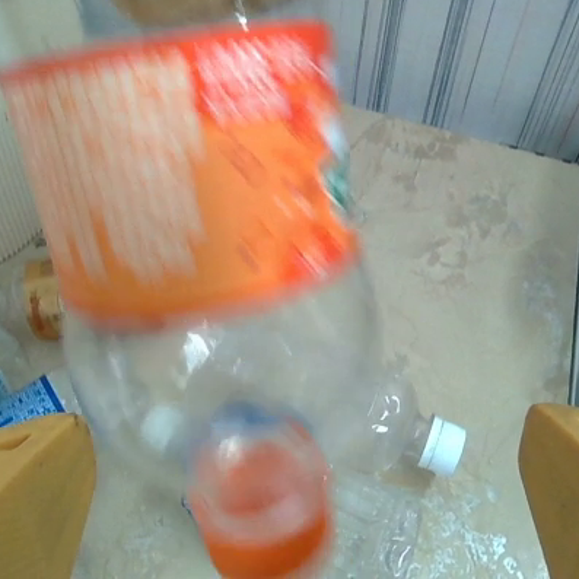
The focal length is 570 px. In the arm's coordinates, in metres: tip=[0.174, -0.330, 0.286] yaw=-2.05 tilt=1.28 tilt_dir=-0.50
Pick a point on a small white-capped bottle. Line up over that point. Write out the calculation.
Small white-capped bottle: pixel (19, 305)
Spot straight below the gripper: below the picture
Gap right in the picture: about -0.182 m
Gap up in the picture: about 0.201 m
Picture right, in the arm's axes = (cos(yaw), sin(yaw)) = (cos(-2.05), sin(-2.05)) = (-0.461, -0.887)
Picture up, in the arm's axes = (-sin(yaw), cos(yaw)) = (0.887, -0.461)
Move = gap right * picture right + gap up * picture up = -0.182 * (-0.461, -0.887) + 0.201 * (0.887, -0.461) = (0.262, 0.069) m
New position = tip + move = (0.174, -0.330) + (0.262, 0.069) = (0.436, -0.261) m
Distance to move = sqrt(0.262^2 + 0.069^2) = 0.271 m
Lined up to begin with (within 0.02 m)? 0.271 >= 0.02, so no
